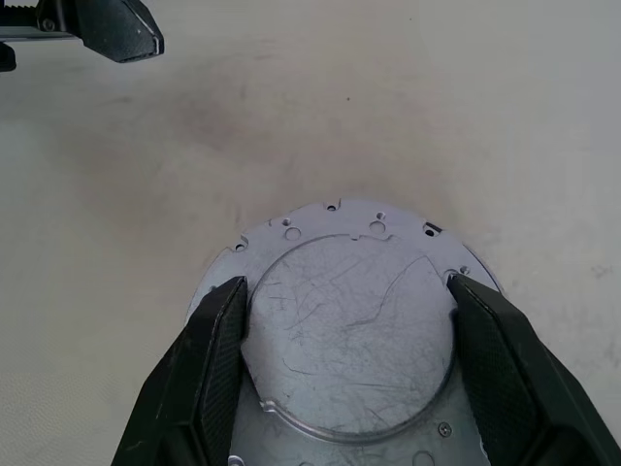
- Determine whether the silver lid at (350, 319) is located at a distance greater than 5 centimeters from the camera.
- Yes
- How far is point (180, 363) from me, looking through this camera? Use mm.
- Approximately 70 millimeters
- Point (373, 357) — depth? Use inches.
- Approximately 3.5 inches
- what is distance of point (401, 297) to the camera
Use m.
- Approximately 0.098 meters
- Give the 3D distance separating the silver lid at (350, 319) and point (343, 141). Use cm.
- Approximately 11.7 centimeters
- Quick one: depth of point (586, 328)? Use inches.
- Approximately 4.9 inches
